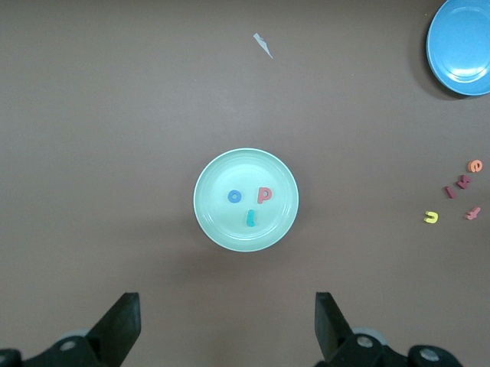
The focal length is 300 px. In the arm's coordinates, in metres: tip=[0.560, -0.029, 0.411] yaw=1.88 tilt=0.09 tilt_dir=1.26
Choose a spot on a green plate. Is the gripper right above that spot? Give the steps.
Green plate: pixel (246, 191)
Spot straight below the gripper: (226, 189)
Error right in the picture ~ 0.037 m
Error up in the picture ~ -0.005 m
Picture right, in the arm's axes = (cos(yaw), sin(yaw)) = (cos(1.88), sin(1.88)) = (-0.304, 0.953)
Picture up, in the arm's axes = (-sin(yaw), cos(yaw)) = (-0.953, -0.304)
Move = error right * picture right + error up * picture up = 0.037 * (-0.304, 0.953) + (-0.005) * (-0.953, -0.304) = (-0.006, 0.037) m
Target = tip + move = (0.560, -0.029) + (-0.006, 0.037) = (0.554, 0.008) m
Distance to move = sqrt((-0.006)**2 + 0.037**2) = 0.037 m
Lined up (within 0.02 m)? 0.037 >= 0.02, so no
